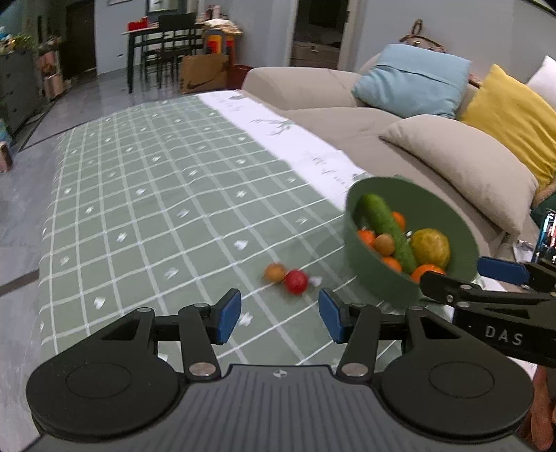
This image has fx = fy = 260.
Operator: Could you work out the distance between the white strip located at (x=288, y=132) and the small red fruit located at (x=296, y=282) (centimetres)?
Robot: About 44.2 centimetres.
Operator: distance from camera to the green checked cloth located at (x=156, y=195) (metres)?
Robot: About 0.386 metres.
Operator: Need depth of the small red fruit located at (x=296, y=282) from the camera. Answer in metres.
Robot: About 0.279 metres.
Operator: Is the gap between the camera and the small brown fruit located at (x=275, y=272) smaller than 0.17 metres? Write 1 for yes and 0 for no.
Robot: 0
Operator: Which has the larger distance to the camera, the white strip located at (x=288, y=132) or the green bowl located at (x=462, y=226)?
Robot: The white strip.
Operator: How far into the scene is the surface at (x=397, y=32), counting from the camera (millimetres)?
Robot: About 994 millimetres.
